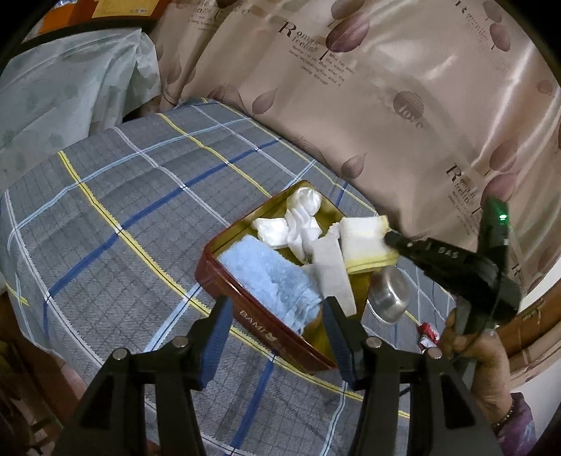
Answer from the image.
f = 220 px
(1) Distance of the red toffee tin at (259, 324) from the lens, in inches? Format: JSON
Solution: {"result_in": 7.4}
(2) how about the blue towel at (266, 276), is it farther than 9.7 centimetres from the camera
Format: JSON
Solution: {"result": true}
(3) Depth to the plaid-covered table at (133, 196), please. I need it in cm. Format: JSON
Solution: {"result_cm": 21.3}
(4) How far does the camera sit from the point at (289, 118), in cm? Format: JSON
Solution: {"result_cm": 47.1}
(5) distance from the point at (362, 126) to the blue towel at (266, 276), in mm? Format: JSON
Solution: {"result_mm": 432}
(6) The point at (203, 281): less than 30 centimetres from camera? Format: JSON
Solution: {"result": true}
